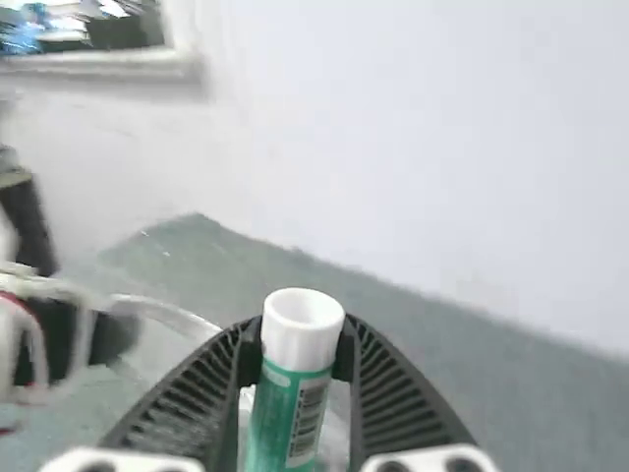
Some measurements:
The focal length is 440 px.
the surface at [486, 176] depth from viewpoint:
43.1 centimeters
the surface at [291, 397] depth from viewpoint:
11.5 centimeters
the surface at [259, 284] depth from viewpoint:
57.6 centimeters
the surface at [6, 89] depth from viewpoint:
85.9 centimeters
the surface at [11, 417] depth from viewpoint:
41.2 centimeters
the surface at [170, 38] depth from viewpoint:
56.1 centimeters
